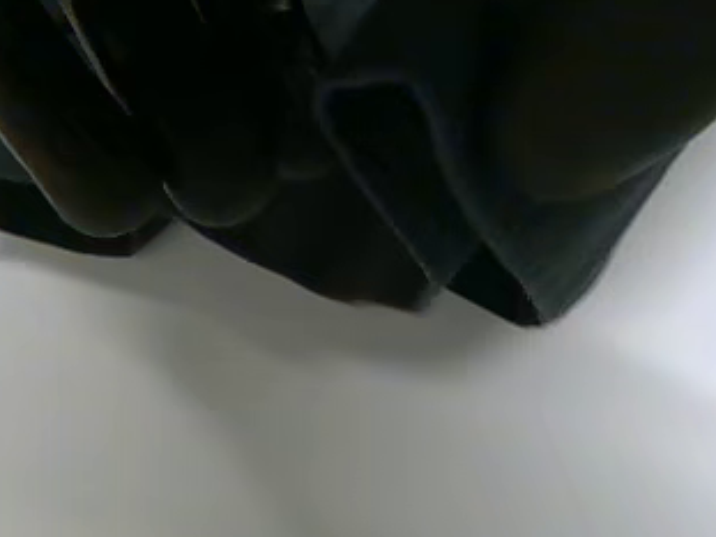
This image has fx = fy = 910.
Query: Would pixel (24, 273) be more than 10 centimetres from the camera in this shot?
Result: Yes.
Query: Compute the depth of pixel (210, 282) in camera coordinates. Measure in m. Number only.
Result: 0.236
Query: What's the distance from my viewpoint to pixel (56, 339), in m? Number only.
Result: 0.243
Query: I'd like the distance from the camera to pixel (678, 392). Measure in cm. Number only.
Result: 19.5
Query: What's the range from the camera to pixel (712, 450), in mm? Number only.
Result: 189
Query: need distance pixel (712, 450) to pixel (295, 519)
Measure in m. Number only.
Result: 0.091
